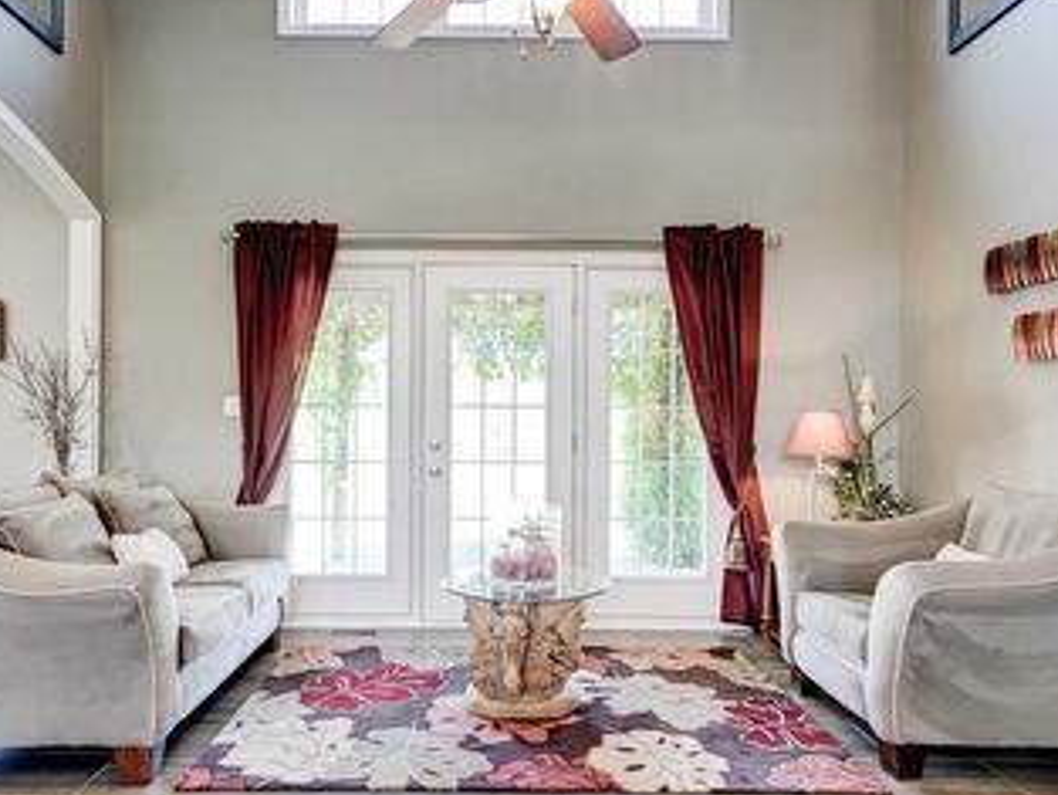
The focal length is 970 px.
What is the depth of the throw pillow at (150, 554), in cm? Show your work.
Edge pixels: (110, 538), (190, 567)
True size ≈ 37.3 cm
Size in the image = √((190 − 110)² + (567 − 538)²) = 85 px
Distance = focal length × true size / size in the image = 970 × 37.3 / 85 = 425.7 cm
